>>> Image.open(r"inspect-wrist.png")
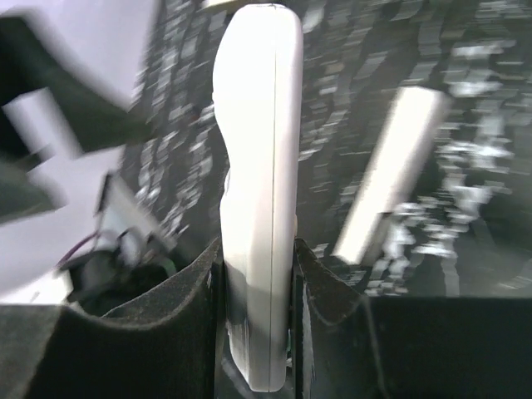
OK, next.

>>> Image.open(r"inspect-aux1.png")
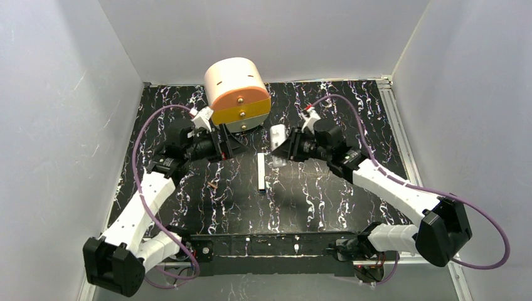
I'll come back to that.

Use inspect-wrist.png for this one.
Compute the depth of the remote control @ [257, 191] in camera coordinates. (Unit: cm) 9.7 cm
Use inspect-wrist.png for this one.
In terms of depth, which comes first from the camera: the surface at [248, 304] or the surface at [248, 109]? the surface at [248, 109]
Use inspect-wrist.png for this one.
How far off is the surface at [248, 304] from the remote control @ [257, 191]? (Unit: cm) 3.7 cm
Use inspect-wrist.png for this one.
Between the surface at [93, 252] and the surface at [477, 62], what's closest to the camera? the surface at [477, 62]
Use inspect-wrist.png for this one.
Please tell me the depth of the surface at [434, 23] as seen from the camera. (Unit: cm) 29.4 cm
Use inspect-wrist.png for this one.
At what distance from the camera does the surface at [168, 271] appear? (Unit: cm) 53.1 cm
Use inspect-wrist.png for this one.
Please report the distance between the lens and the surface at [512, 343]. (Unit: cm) 3.1 cm
